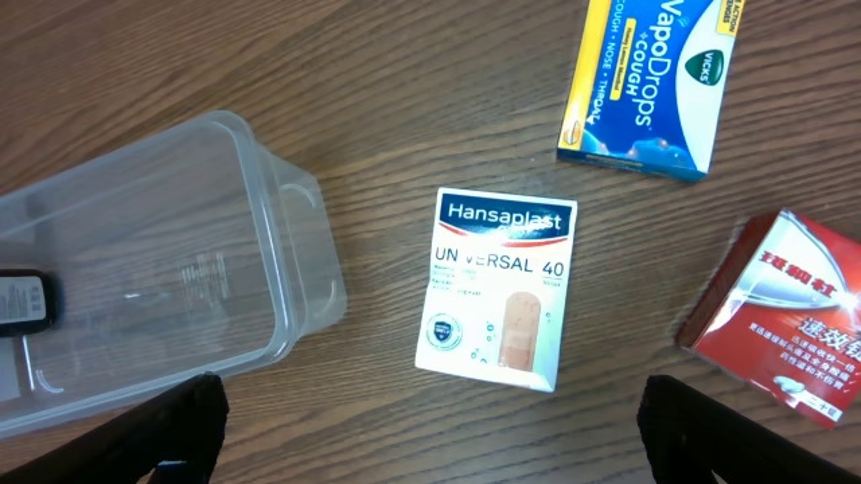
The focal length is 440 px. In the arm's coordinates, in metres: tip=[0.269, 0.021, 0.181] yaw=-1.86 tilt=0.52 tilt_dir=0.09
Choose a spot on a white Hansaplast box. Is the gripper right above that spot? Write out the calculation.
White Hansaplast box: pixel (498, 288)
Where the gripper would land: (485, 316)
Gap right in the picture ≈ 0.008 m
Gap up in the picture ≈ 0.016 m
Picture right, in the arm's axes = (cos(yaw), sin(yaw)) = (cos(-1.86), sin(-1.86)) = (-0.285, -0.958)
Picture up, in the arm's axes = (-sin(yaw), cos(yaw)) = (0.958, -0.285)
Move = gap right · picture right + gap up · picture up = 0.008 · (-0.285, -0.958) + 0.016 · (0.958, -0.285) = (0.013, -0.012) m
Goal = tip + move = (0.269, 0.021) + (0.013, -0.012) = (0.282, 0.009) m
Length of the move = √(0.013² + (-0.012)²) = 0.018 m
Lined up (within 0.02 m)? 0.018 < 0.02, so yes
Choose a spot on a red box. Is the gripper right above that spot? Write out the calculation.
Red box: pixel (787, 316)
Where the gripper would land: (485, 316)
Gap right in the picture ≈ 0.151 m
Gap up in the picture ≈ 0.004 m
Picture right, in the arm's axes = (cos(yaw), sin(yaw)) = (cos(-1.86), sin(-1.86)) = (-0.285, -0.958)
Picture up, in the arm's axes = (-sin(yaw), cos(yaw)) = (0.958, -0.285)
Move = gap right · picture right + gap up · picture up = 0.151 · (-0.285, -0.958) + 0.004 · (0.958, -0.285) = (-0.039, -0.146) m
Goal = tip + move = (0.269, 0.021) + (-0.039, -0.146) = (0.230, -0.125) m
Length of the move = √((-0.039)² + (-0.146)²) = 0.151 m
Lined up (within 0.02 m)? 0.151 ≥ 0.02, so no
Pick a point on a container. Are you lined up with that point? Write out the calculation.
Container: pixel (289, 270)
Where the gripper would land: (485, 316)
Gap right in the picture ≈ -0.091 m
Gap up in the picture ≈ 0.025 m
Picture right, in the arm's axes = (cos(yaw), sin(yaw)) = (cos(-1.86), sin(-1.86)) = (-0.285, -0.958)
Picture up, in the arm's axes = (-sin(yaw), cos(yaw)) = (0.958, -0.285)
Move = gap right · picture right + gap up · picture up = -0.091 · (-0.285, -0.958) + 0.025 · (0.958, -0.285) = (0.050, 0.080) m
Goal = tip + move = (0.269, 0.021) + (0.050, 0.080) = (0.319, 0.101) m
Length of the move = √(0.050² + 0.080²) = 0.094 m
Lined up (within 0.02 m)? 0.094 ≥ 0.02, so no
